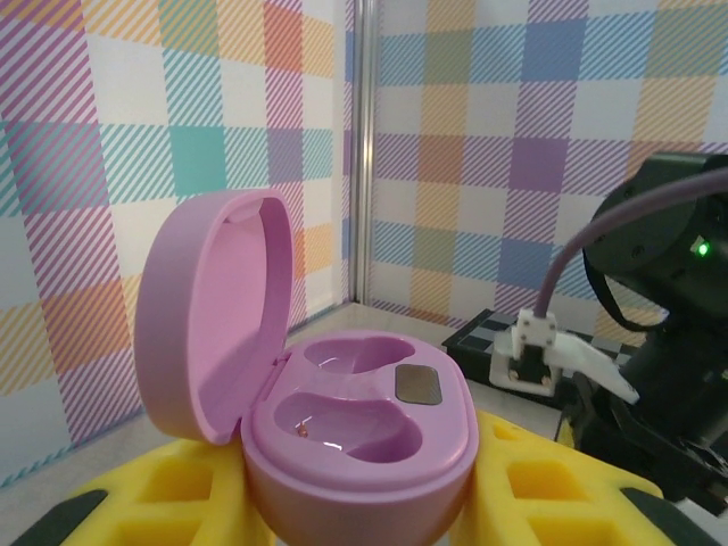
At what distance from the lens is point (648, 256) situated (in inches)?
7.84

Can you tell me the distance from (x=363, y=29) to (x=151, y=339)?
35.14 inches

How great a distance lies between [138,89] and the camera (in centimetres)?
50.8

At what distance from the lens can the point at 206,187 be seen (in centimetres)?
61.3

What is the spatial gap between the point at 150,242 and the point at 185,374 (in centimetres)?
54.2

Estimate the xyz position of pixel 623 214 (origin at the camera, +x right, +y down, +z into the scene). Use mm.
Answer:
(124, -28, 206)

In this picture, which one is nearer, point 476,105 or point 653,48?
point 653,48

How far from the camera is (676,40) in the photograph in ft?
2.032

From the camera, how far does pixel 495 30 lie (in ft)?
2.410

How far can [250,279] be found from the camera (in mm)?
110

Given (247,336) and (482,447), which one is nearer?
(482,447)

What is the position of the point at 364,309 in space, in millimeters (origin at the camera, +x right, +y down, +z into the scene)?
(14, 71, 896)

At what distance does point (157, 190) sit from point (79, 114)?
11.8 centimetres

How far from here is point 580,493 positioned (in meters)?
0.067

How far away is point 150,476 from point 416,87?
2.823 ft

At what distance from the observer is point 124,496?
0.066 metres

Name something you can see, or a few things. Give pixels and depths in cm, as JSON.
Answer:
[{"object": "case", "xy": [364, 422], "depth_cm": 8.3}]

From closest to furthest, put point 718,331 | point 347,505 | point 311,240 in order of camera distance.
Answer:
point 347,505 → point 718,331 → point 311,240
